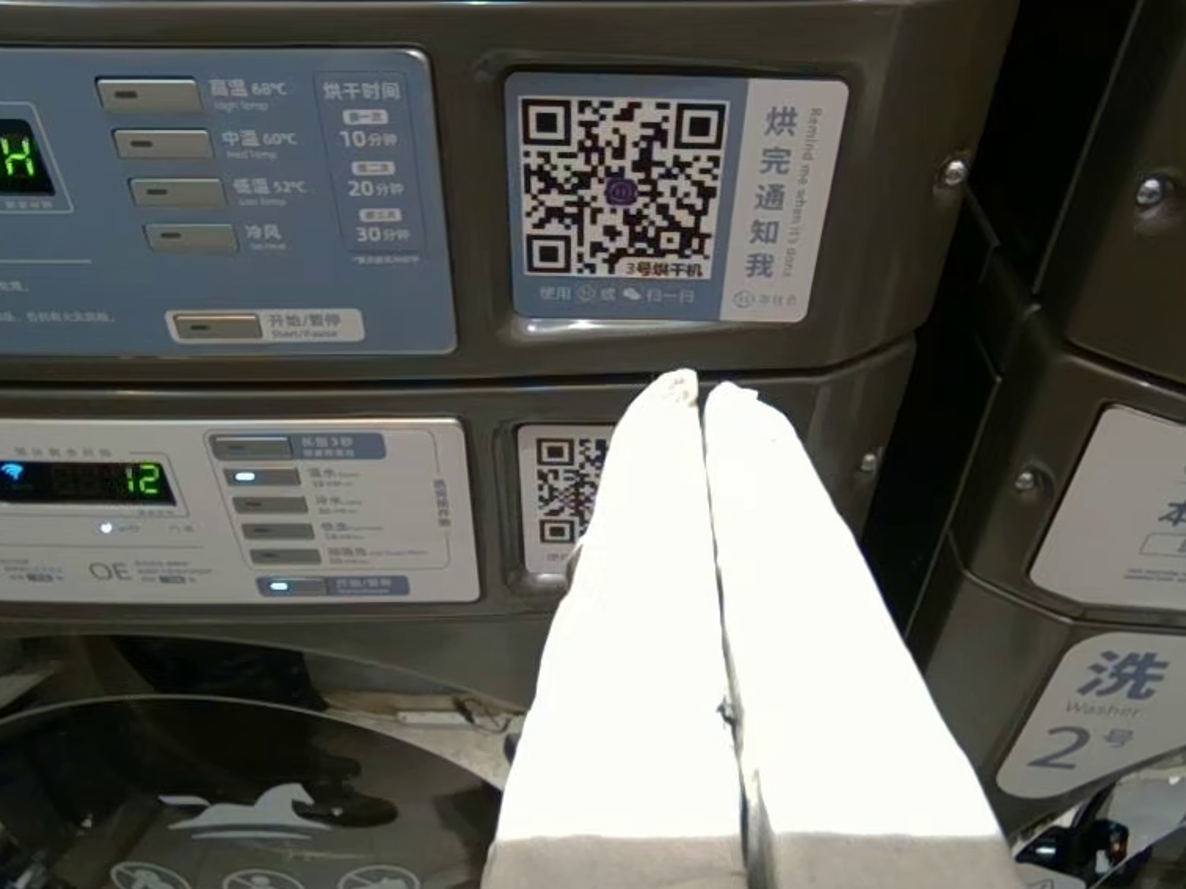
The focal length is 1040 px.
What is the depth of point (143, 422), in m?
0.365
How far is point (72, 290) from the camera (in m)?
0.325
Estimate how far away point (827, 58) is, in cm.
29.0
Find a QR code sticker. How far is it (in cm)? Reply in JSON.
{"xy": [623, 156], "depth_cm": 30.7}
